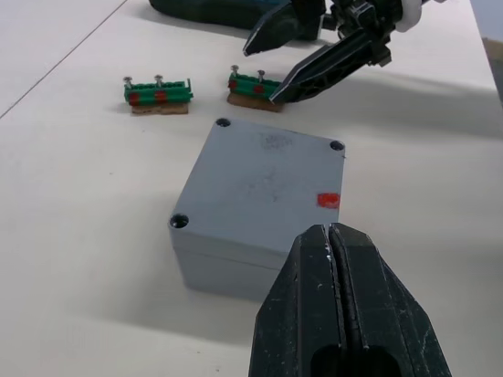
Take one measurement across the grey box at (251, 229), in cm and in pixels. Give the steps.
Physical size ~ 9.4 cm
Endpoints: (237, 296), (273, 127)
Apparent size = sqrt((273 - 237)**2 + (296 - 127)**2) = 173 px
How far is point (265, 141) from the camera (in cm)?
19.4
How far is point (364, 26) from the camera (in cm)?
23.5
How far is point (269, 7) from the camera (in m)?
0.347
